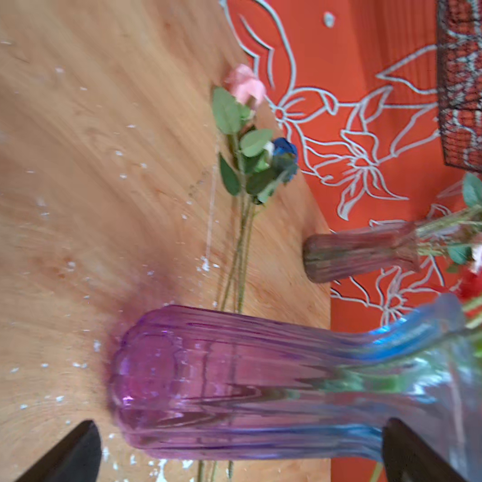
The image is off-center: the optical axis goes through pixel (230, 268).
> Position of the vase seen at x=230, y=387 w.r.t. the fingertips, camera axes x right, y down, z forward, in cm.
(-0.4, 2.0, 9.0)
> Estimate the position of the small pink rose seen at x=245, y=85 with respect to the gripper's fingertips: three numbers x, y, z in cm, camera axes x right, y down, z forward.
(1.0, -26.8, 31.0)
